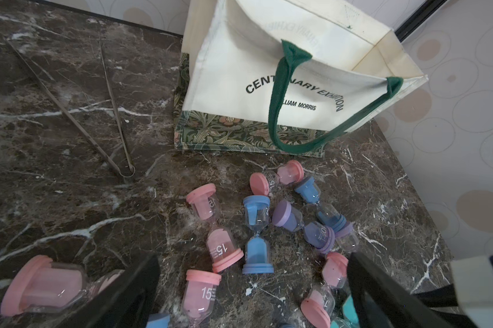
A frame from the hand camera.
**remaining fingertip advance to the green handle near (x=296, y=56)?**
Still 14.0 cm.

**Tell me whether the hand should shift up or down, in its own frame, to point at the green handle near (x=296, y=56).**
It's up in the gripper's frame.

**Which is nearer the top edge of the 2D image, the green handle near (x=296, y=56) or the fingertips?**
The green handle near (x=296, y=56) is nearer the top of the 2D image than the fingertips.

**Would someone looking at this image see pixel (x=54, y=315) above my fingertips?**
No.

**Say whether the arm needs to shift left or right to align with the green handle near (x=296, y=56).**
Pretty sure it's right.

